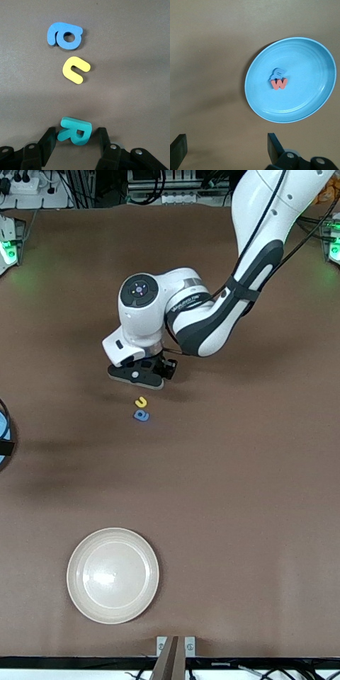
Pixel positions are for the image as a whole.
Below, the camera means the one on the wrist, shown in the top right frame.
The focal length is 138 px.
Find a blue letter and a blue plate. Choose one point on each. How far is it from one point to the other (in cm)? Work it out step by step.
Blue letter: at (277, 73), depth: about 30.4 cm
Blue plate: at (306, 60), depth: about 29.6 cm
Difference across the image: about 6.8 cm
Depth difference = 30.4 - 29.6 = 0.8 cm
Distance = sqrt(difference across the image^2 + depth difference^2) = sqrt(6.8^2 + 0.8^2) = 6.8 cm
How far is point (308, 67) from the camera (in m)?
0.302
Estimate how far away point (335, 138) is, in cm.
39.0
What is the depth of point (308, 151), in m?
0.407
